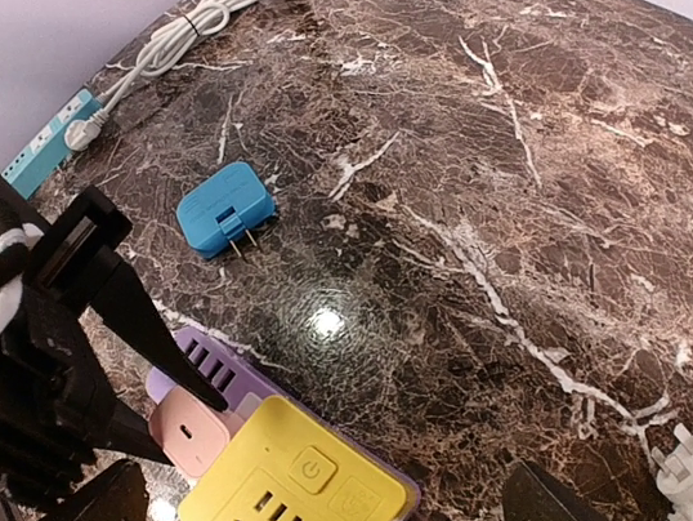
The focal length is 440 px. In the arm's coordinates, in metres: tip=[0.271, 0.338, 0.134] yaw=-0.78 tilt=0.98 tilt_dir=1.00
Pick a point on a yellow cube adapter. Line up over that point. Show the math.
Yellow cube adapter: pixel (290, 504)
Going straight down, the gripper lands at: (360, 491)
Offset right in the picture ~ -0.023 m
Offset up in the picture ~ -0.004 m
Picture right, in the arm's axes = (cos(yaw), sin(yaw)) = (cos(-0.78), sin(-0.78)) = (0.711, -0.703)
Picture up, in the arm's axes = (-sin(yaw), cos(yaw)) = (0.703, 0.711)
Move = offset right * picture right + offset up * picture up = -0.023 * (0.711, -0.703) + (-0.004) * (0.703, 0.711) = (-0.019, 0.013) m
Goal = tip + move = (0.271, 0.338) + (-0.019, 0.013) = (0.252, 0.351) m
Distance to move = sqrt((-0.019)**2 + 0.013**2) = 0.023 m
Already lined up (within 0.02 m)? 0.023 >= 0.02, so no
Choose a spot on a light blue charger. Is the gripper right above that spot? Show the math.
Light blue charger: pixel (218, 214)
Going straight down, the gripper lands at: (360, 491)
Offset right in the picture ~ -0.111 m
Offset up in the picture ~ 0.176 m
Picture right, in the arm's axes = (cos(yaw), sin(yaw)) = (cos(-0.78), sin(-0.78)) = (0.711, -0.703)
Picture up, in the arm's axes = (-sin(yaw), cos(yaw)) = (0.703, 0.711)
Move = offset right * picture right + offset up * picture up = -0.111 * (0.711, -0.703) + 0.176 * (0.703, 0.711) = (0.045, 0.203) m
Goal = tip + move = (0.271, 0.338) + (0.045, 0.203) = (0.316, 0.541) m
Distance to move = sqrt(0.045**2 + 0.203**2) = 0.208 m
Lined up (within 0.02 m)? 0.208 >= 0.02, so no
